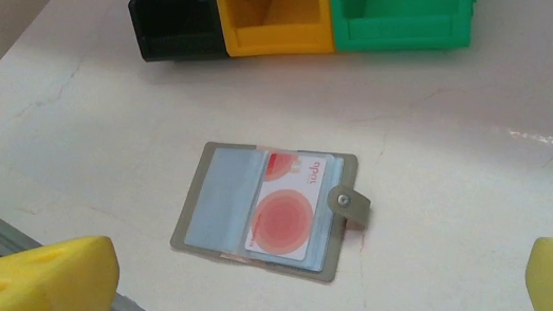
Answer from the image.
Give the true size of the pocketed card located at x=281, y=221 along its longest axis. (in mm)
85 millimeters
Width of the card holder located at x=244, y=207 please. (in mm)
97 millimeters
